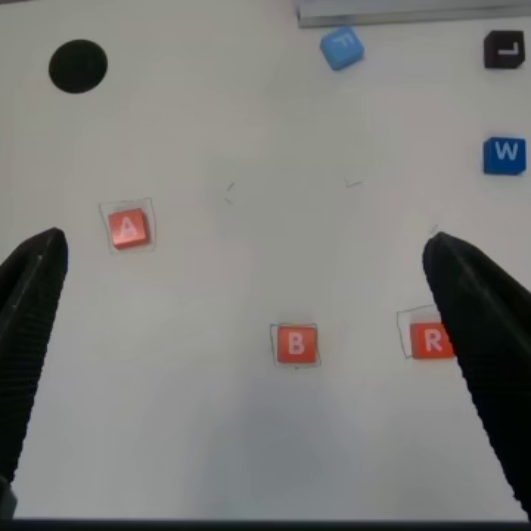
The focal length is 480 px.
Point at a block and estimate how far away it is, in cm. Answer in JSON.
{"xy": [342, 50], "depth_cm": 43.9}
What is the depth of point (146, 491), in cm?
39.3
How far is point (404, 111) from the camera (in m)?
0.442
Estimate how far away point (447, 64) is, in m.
0.448
